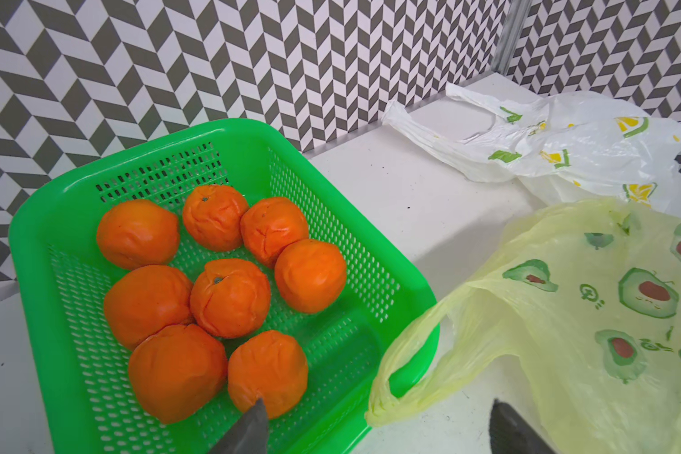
1. How close are the fingertips to the yellow-green bag seen at column 622, row 304, distance-wise? Use a full sentence.
Measured at the fingertips, my distance to the yellow-green bag seen at column 622, row 304 is 30.4 cm.
2. What's the along-axis gap between the gripper tips and the orange seen at column 267, row 372? Use a full sentence.
Moving straight along its axis, the tool tip reaches the level of the orange seen at column 267, row 372 after 11.7 cm.
3. How far to the left or right of where the gripper is pointing is the orange seen at column 267, row 372? Use a full sentence.
The side offset from the fingertips to the orange seen at column 267, row 372 works out to 7.8 cm left.
